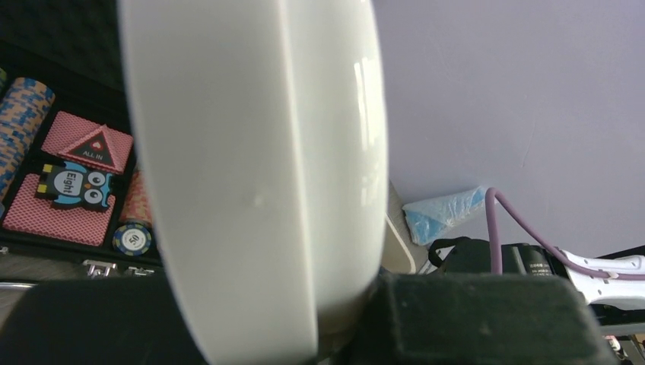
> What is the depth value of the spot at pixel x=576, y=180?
about 74.5 cm
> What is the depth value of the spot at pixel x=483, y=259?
about 28.9 cm
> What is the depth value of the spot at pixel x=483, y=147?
about 83.4 cm
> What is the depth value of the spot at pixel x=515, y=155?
about 79.9 cm
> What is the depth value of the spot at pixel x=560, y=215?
about 78.2 cm
